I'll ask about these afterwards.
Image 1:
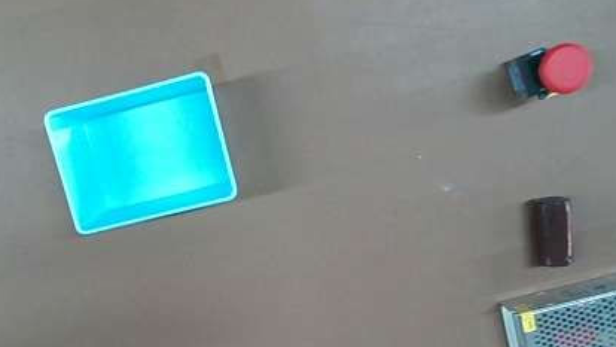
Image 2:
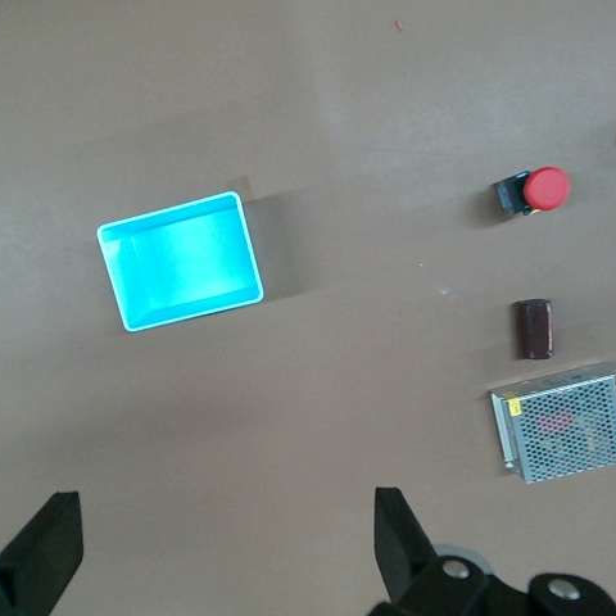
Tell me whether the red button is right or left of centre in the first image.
right
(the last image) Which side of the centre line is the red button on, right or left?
right
